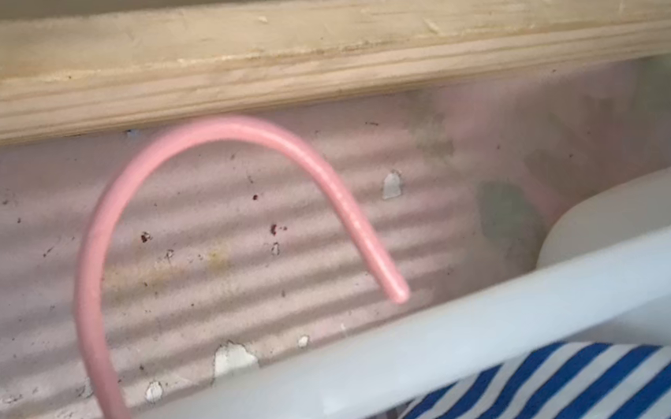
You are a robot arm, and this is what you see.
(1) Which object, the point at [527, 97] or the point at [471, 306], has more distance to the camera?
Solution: I think the point at [527, 97].
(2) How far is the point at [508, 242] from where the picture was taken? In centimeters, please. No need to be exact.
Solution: About 27 cm.
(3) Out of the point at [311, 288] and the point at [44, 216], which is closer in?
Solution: Closer: the point at [44, 216]
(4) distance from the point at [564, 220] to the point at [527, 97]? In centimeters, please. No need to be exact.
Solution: Approximately 5 cm.
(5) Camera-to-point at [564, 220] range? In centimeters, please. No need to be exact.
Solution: About 28 cm from the camera.
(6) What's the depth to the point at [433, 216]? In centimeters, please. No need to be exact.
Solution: The depth is 25 cm.
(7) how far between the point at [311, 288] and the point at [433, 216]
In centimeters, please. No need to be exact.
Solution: Roughly 6 cm.
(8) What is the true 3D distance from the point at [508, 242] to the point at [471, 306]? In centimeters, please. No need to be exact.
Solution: 15 cm or so.
